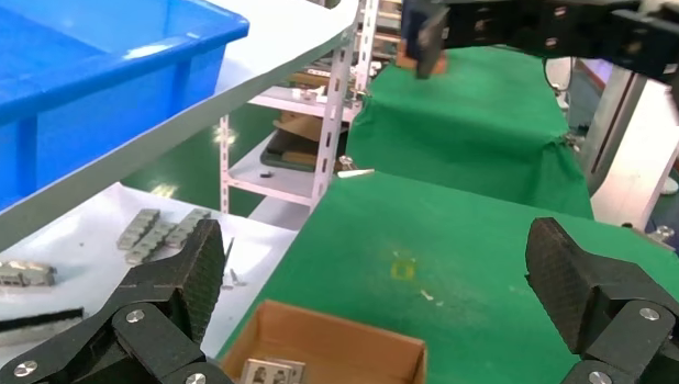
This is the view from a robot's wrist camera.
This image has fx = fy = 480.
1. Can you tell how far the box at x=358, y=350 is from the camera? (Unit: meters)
0.499 meters.
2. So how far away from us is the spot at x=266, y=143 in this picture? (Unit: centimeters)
204.2 centimeters.
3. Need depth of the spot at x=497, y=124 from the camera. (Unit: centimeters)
129.2 centimeters.
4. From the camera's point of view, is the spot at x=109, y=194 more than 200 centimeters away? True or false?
False.
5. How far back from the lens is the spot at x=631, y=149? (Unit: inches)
67.5 inches.
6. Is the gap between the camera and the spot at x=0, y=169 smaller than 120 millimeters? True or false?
False.
